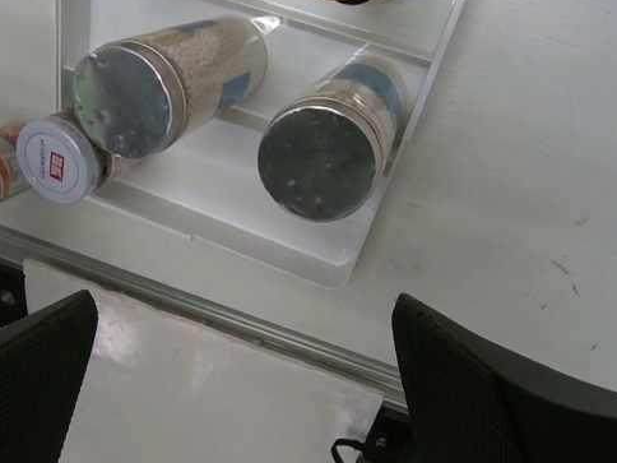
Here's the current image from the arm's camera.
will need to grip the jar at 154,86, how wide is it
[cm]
5.3
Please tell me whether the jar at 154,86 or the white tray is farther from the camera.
white tray
